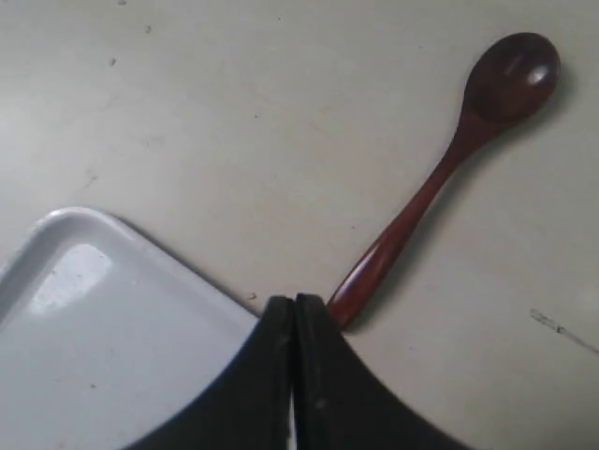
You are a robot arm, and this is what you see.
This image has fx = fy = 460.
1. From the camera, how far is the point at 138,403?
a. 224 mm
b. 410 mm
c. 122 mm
a. 224 mm
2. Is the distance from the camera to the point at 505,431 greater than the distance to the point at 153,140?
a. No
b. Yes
a. No
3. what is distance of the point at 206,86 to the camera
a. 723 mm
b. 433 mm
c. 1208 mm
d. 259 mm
d. 259 mm
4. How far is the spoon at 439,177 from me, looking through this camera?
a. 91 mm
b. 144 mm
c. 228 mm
c. 228 mm
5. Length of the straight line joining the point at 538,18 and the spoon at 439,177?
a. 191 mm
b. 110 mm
b. 110 mm
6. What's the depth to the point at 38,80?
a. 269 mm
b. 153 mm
a. 269 mm
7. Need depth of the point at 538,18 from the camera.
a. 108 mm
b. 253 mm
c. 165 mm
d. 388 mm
b. 253 mm
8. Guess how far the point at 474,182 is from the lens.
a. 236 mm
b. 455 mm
a. 236 mm
